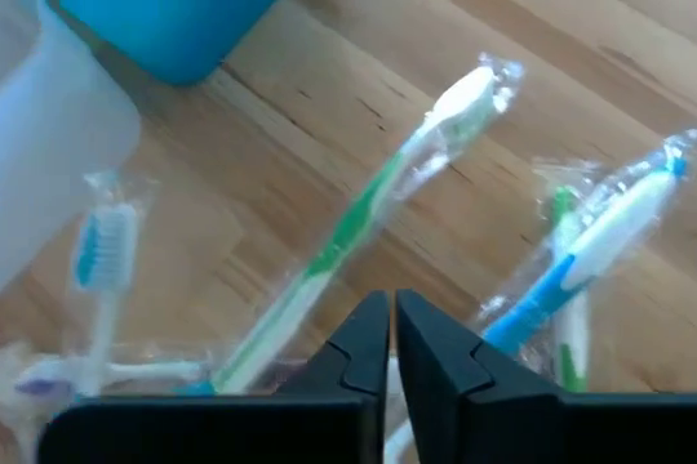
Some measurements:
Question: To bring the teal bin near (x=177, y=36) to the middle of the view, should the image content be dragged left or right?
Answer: right

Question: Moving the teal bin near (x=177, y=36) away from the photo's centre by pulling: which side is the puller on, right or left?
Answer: left

